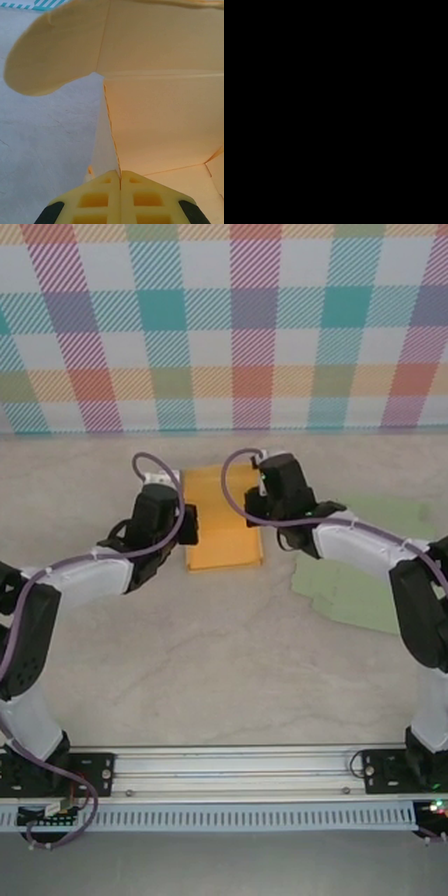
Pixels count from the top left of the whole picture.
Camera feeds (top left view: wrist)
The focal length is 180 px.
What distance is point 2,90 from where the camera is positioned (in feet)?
0.74

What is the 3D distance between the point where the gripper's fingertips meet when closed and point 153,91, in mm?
53

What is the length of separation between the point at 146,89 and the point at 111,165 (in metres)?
0.04

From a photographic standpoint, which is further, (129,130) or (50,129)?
(50,129)

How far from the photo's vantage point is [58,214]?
57mm

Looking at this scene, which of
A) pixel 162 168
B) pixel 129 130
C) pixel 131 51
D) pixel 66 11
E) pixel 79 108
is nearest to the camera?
pixel 66 11

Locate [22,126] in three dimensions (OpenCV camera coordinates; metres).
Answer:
(-0.099, 0.017, 0.205)

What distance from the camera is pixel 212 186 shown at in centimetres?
20.4

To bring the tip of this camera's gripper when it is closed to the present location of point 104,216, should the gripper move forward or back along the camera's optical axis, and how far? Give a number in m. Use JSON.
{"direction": "back", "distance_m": 0.036}

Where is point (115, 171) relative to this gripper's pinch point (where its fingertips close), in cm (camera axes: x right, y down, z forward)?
(-0.3, -0.7, -0.4)

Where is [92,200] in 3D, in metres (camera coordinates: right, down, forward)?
(-0.008, 0.035, 0.072)

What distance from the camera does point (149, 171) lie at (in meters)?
0.19

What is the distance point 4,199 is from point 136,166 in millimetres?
124

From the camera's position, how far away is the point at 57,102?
0.749ft

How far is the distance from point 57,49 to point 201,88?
8.9 cm

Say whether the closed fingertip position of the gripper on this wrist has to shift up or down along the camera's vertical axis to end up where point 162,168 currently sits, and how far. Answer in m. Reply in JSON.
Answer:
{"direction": "down", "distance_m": 0.026}

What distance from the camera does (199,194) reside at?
7.74 inches

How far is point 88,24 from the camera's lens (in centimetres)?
6.2

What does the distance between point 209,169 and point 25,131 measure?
0.703 ft

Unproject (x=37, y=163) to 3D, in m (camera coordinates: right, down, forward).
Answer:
(-0.075, 0.052, 0.189)

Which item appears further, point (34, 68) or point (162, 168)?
point (162, 168)

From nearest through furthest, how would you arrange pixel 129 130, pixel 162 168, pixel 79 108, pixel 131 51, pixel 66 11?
pixel 66 11 < pixel 131 51 < pixel 129 130 < pixel 162 168 < pixel 79 108

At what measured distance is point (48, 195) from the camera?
17.5 centimetres

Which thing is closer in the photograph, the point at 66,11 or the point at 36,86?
the point at 66,11

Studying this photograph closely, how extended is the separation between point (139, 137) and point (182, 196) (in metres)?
0.07

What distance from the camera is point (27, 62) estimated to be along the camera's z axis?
0.07 meters
